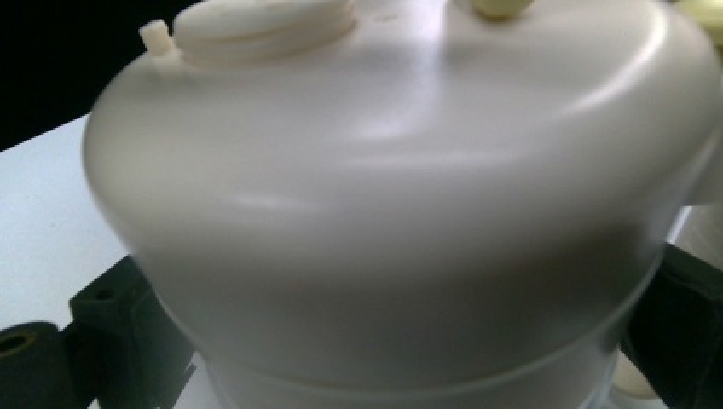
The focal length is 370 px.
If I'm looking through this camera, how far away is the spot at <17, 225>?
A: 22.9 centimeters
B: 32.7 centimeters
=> A: 22.9 centimeters
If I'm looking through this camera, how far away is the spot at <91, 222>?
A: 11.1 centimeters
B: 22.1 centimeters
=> B: 22.1 centimeters
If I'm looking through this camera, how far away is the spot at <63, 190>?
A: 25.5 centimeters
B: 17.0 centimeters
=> A: 25.5 centimeters
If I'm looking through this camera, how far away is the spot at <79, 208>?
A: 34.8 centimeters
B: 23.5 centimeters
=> B: 23.5 centimeters
